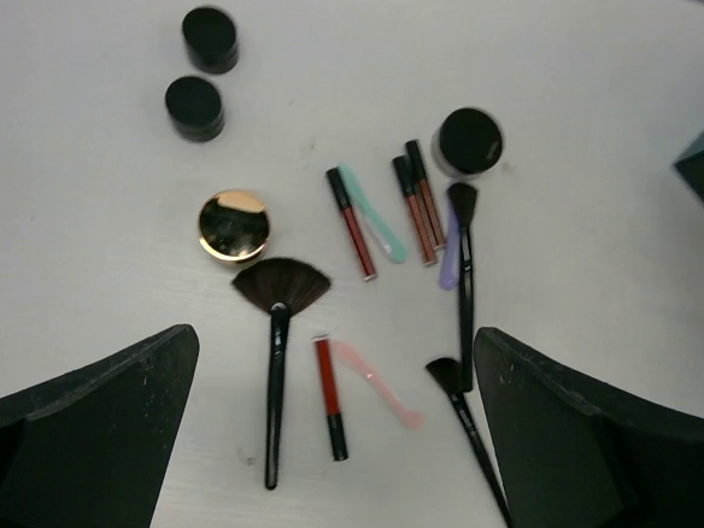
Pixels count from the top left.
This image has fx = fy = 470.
Straight-line distance, the makeup at 274,346 to the spot at 509,345: 29 cm.
The camera sees the makeup at 274,346 at a depth of 38 cm.
The z-distance from the camera to the spot at 148,257 is 39 cm.
